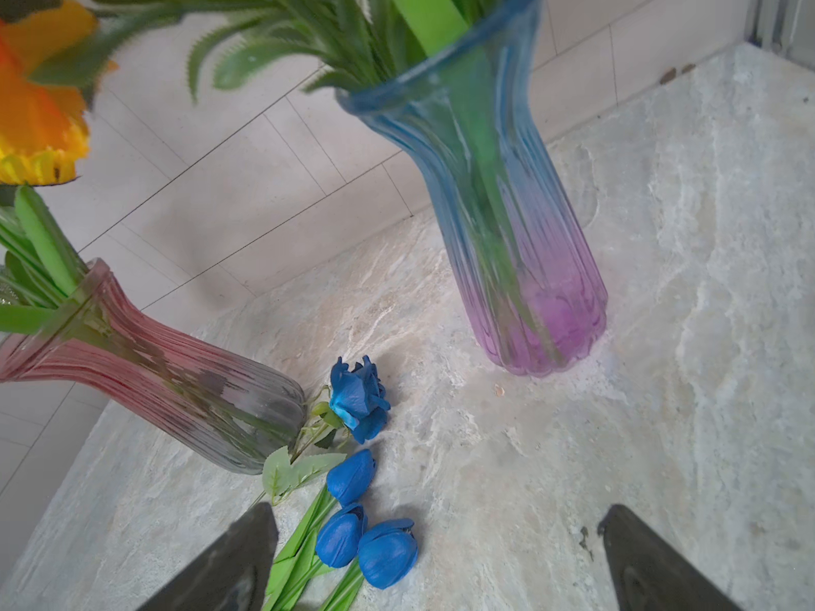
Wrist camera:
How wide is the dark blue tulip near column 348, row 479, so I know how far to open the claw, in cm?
Roughly 2.9 centimetres.
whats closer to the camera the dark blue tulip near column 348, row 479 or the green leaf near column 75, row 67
The green leaf.
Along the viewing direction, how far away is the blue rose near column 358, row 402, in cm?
Roughly 30.1 centimetres.
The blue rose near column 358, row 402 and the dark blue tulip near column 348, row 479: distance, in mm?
Roughly 59 millimetres.
